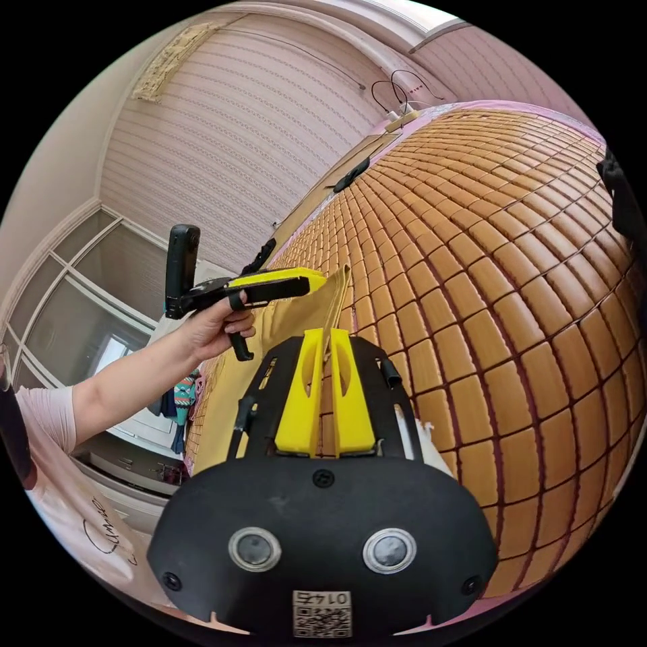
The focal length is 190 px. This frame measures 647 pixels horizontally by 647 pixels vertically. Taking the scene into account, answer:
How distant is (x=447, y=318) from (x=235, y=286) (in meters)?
0.21

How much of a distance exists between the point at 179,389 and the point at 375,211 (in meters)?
1.05

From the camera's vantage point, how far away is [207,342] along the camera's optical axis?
23.4cm

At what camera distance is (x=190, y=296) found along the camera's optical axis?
19.9 cm

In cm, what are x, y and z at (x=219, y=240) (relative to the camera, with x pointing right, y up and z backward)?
(-104.5, 91.3, -165.5)

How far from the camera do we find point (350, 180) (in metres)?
0.49

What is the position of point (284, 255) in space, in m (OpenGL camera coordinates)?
(-0.144, 0.291, -0.701)

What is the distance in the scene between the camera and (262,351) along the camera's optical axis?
38.9 cm

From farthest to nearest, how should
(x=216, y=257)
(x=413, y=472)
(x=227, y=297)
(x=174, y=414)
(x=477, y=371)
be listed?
(x=216, y=257) → (x=174, y=414) → (x=227, y=297) → (x=477, y=371) → (x=413, y=472)

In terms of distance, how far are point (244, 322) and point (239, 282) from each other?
6.0cm

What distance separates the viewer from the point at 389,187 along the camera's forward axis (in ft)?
0.93

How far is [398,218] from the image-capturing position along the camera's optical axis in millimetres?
223

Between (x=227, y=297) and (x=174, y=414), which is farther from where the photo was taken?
(x=174, y=414)

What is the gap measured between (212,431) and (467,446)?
571 millimetres

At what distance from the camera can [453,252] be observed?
135 mm

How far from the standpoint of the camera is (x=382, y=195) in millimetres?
289

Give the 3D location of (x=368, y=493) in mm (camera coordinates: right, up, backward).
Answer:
(13, -44, -39)

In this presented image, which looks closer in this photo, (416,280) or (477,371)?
(477,371)

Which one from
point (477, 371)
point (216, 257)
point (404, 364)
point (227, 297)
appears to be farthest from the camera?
point (216, 257)

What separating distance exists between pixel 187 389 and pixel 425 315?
104.6 centimetres

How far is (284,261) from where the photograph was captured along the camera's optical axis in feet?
2.12

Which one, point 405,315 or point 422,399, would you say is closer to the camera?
point 422,399

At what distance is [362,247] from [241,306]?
191mm
